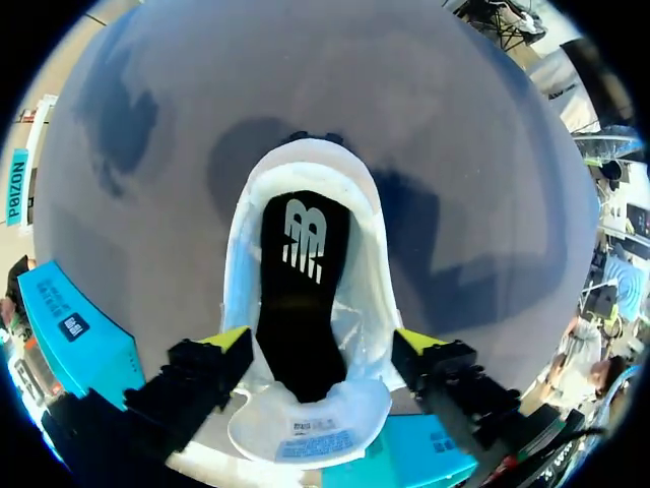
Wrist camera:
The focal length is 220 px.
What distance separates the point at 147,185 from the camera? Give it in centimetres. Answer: Roughly 17.1cm from the viewpoint.
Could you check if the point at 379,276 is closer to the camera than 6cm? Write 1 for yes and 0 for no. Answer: 0
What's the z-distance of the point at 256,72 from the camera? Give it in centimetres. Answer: About 15.2cm from the camera.
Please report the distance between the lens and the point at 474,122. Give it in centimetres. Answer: Approximately 16.8cm.
